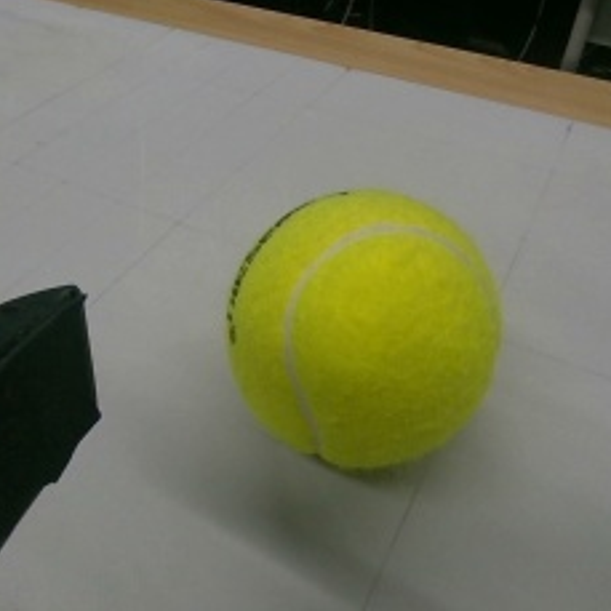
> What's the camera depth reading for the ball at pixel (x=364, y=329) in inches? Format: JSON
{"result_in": 4.4}
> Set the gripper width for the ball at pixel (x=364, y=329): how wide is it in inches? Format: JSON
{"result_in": 2.3}
